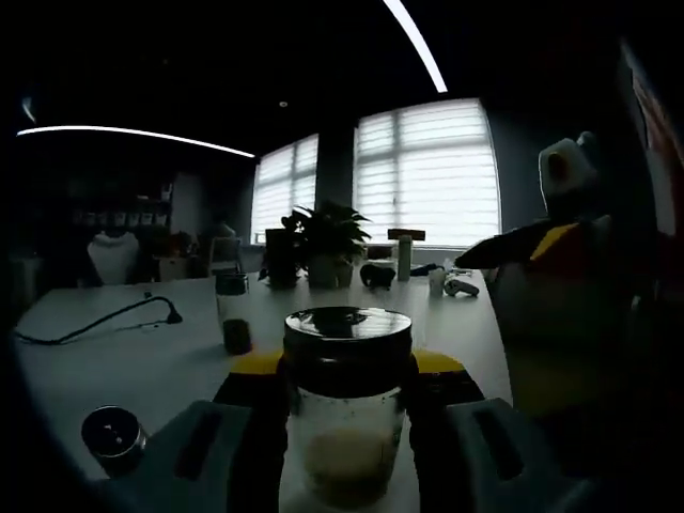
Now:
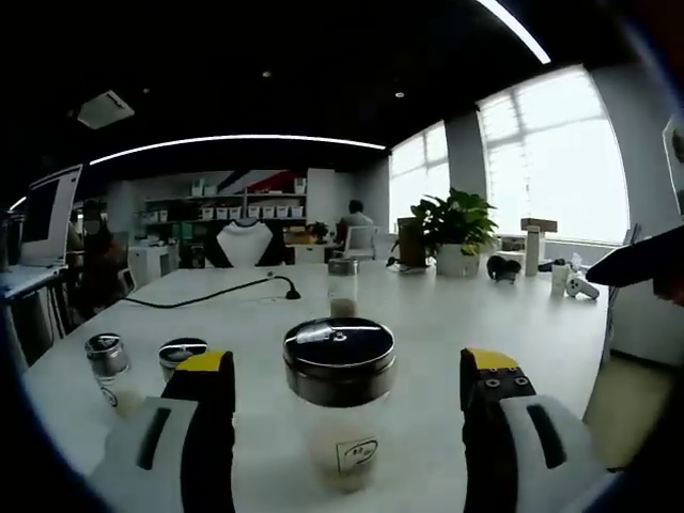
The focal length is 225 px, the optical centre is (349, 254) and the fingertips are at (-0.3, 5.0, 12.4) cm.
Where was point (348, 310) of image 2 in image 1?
[239, 330]
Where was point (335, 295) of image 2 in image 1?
[226, 316]
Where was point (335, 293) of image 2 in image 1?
[225, 314]
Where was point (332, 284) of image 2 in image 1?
[222, 304]
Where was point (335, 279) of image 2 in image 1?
[225, 298]
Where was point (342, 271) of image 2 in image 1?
[229, 289]
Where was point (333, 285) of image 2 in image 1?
[223, 305]
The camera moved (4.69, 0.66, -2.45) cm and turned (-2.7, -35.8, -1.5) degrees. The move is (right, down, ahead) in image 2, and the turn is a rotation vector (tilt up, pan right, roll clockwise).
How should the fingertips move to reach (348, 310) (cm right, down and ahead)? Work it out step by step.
Match in image 1: (239, 330)
Lens distortion: too large to triangulate
Estimated depth ≈ 38.4 cm
Right of the camera ≈ -0.1 cm
Down from the camera ≈ 9.8 cm
Offset = (right, down, depth) − fingertips = (-0.1, 9.8, 38.4) − (-0.3, 5.0, 12.4) = (0.2, 4.8, 26.0) cm
Between the fingers? no
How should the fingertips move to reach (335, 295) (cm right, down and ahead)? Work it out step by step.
Match in image 1: (226, 316)
Lens distortion: too large to triangulate
Estimated depth ≈ 38.3 cm
Right of the camera = (x − centre x) × depth / focal length = (335 − 349) × 38.3 / 225 = -2.4 cm
Down from the camera = (y − centre y) × depth / focal length = (295 − 254) × 38.3 / 225 = 7.0 cm
Offset = (right, down, depth) − fingertips = (-2.4, 7.0, 38.3) − (-0.3, 5.0, 12.4) = (-2.1, 2.0, 25.9) cm
Between the fingers? no
